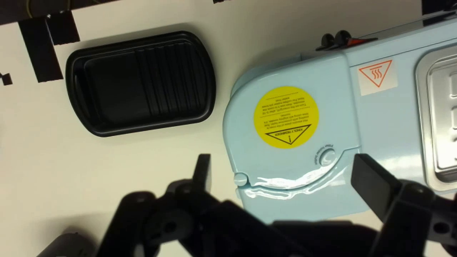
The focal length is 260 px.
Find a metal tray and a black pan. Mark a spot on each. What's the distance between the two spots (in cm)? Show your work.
Metal tray: at (425, 117), depth ≈ 26.3 cm
Black pan: at (141, 84), depth ≈ 48.3 cm
Gap in the image plane ≈ 36.6 cm
Depth gap = 48.3 − 26.3 = 22.0 cm
Total distance = √(gap in the image plane² + depth gap²) = √(36.6² + 22.0²) = 42.7 cm
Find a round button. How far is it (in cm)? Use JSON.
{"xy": [327, 157], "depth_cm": 27.4}
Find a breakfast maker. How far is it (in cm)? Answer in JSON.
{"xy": [341, 107], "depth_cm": 26.1}
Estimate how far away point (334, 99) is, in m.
0.260
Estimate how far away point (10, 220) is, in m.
0.590
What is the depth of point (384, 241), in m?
0.076
